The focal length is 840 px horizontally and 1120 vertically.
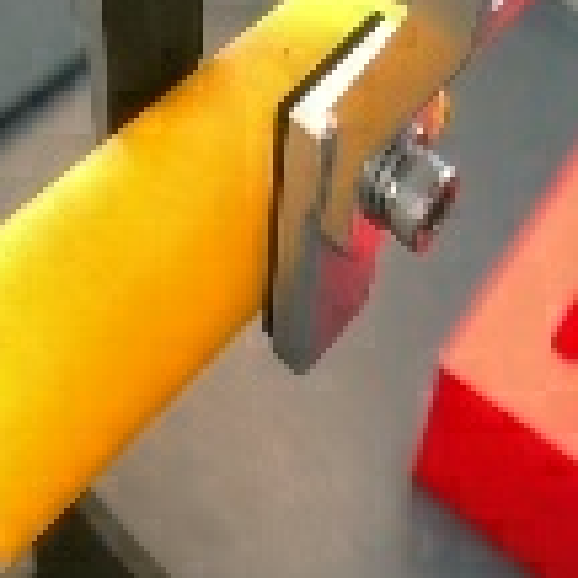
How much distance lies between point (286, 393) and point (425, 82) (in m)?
0.23

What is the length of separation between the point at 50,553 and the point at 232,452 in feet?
0.28

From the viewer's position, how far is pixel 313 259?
132 millimetres

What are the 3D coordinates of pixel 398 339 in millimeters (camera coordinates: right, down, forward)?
(47, 17, 370)

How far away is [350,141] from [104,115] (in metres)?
0.05

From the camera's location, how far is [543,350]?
30.2cm

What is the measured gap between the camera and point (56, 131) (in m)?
0.43

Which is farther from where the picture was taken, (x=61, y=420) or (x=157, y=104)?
(x=157, y=104)

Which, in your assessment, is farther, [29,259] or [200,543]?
[200,543]

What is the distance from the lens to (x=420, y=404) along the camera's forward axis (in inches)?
13.77

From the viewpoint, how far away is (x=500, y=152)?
452mm

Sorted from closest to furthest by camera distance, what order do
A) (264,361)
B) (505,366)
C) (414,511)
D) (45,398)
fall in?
(45,398) < (505,366) < (414,511) < (264,361)

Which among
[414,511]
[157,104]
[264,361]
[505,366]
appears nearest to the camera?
[157,104]

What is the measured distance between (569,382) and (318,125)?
199 millimetres

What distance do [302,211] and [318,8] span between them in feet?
0.15

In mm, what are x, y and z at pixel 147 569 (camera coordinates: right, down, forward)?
(-40, 59, 229)

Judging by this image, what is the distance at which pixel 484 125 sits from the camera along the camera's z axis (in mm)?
464

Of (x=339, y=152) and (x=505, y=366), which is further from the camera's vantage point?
(x=505, y=366)

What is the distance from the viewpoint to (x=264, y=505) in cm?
31.3

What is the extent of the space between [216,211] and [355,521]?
0.20 m

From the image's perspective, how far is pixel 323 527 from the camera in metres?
0.31

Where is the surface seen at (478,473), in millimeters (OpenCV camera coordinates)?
(67, 50, 305)

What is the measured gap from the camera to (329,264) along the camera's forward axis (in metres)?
0.13
